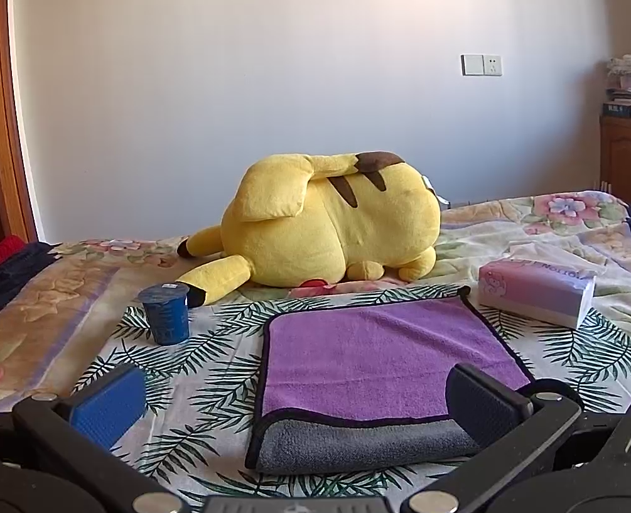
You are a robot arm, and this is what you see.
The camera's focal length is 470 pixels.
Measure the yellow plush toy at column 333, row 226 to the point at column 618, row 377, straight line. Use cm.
approx 50.8 centimetres
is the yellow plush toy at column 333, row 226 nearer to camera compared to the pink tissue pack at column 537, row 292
nope
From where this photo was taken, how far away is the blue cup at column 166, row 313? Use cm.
Roughly 56.6 centimetres from the viewpoint.
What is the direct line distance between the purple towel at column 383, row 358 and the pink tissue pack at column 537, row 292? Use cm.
That's roughly 22.9 centimetres.
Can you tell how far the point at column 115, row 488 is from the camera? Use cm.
The camera is 6.1 centimetres from the point at column 115, row 488.
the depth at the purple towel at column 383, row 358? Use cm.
It's about 51.3 centimetres away.
